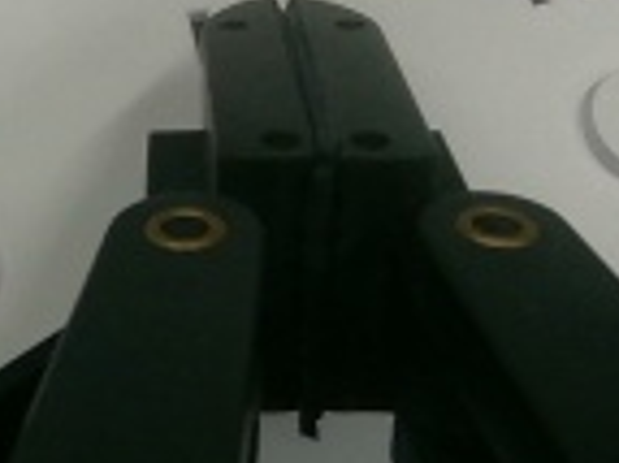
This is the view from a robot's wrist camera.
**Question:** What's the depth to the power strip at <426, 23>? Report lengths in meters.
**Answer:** 0.115m

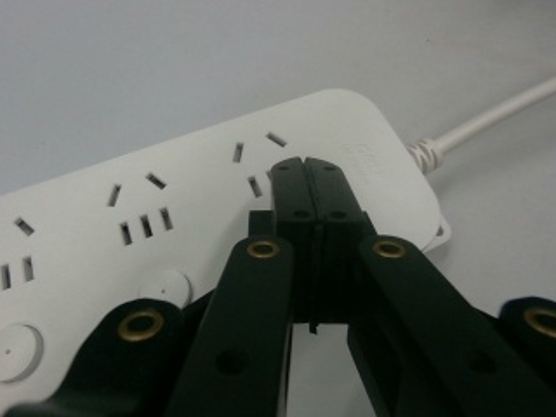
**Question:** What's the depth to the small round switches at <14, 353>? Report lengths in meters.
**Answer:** 0.097m

